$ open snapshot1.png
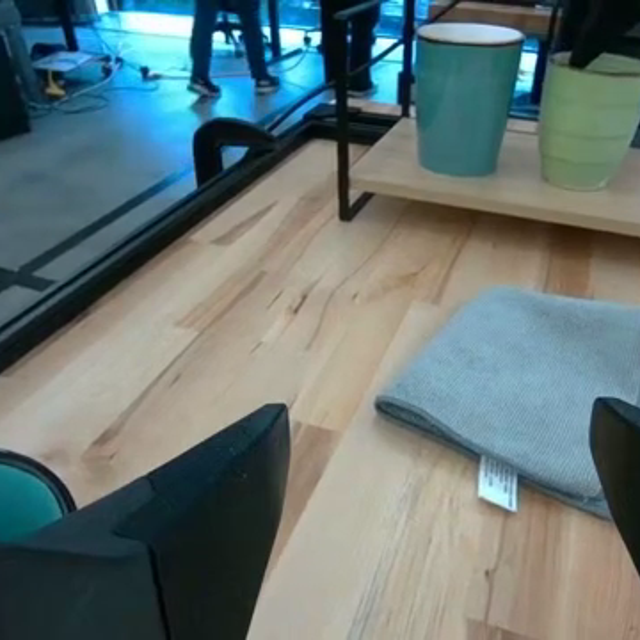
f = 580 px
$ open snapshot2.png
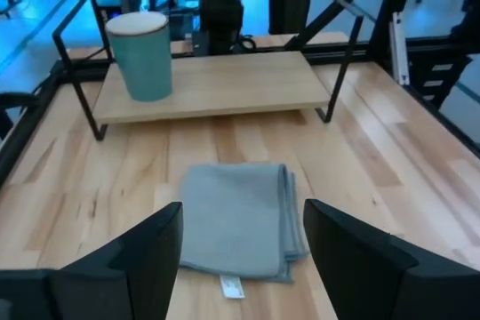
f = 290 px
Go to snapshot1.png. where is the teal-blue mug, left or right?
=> right
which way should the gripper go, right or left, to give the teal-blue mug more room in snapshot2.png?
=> right
